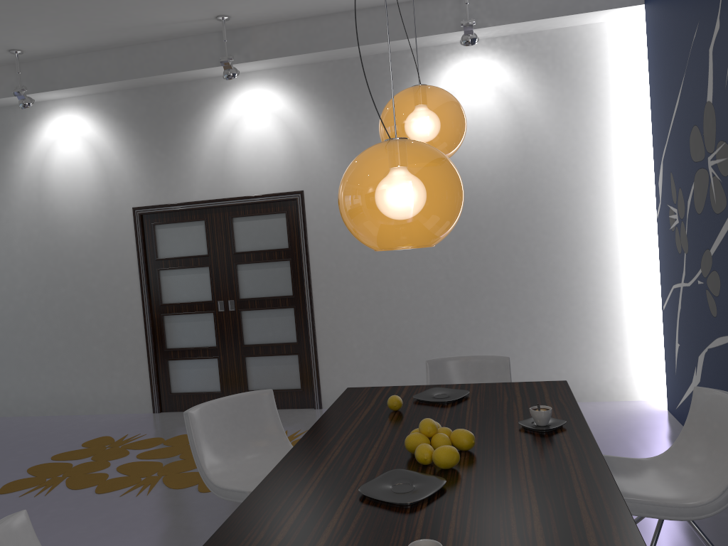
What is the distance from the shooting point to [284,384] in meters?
6.06

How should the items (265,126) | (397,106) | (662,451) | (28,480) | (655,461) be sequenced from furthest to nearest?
1. (265,126)
2. (28,480)
3. (662,451)
4. (655,461)
5. (397,106)

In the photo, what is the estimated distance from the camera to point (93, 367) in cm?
642

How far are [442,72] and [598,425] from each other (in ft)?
10.5

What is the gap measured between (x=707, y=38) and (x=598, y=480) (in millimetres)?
2875

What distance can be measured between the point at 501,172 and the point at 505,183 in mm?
106

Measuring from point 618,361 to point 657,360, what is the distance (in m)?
0.31

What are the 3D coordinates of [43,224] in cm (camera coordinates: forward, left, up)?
(643, 327, 50)

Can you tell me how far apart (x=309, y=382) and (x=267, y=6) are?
3.33 m

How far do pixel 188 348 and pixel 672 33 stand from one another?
4.88 meters

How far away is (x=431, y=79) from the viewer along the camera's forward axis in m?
5.55

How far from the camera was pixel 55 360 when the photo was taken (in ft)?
21.3

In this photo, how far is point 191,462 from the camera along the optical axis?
473cm

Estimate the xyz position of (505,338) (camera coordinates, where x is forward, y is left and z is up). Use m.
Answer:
(5.57, -1.25, -0.58)

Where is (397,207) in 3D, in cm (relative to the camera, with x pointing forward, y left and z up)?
(163, -9, 17)

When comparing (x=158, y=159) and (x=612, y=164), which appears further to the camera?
(x=158, y=159)

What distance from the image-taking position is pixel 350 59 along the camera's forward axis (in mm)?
5681

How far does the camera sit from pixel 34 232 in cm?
645

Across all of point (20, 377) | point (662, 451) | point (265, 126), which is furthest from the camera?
point (20, 377)

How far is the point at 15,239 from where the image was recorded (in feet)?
21.3

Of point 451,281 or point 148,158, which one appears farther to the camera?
point 148,158

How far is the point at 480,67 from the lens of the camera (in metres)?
5.46
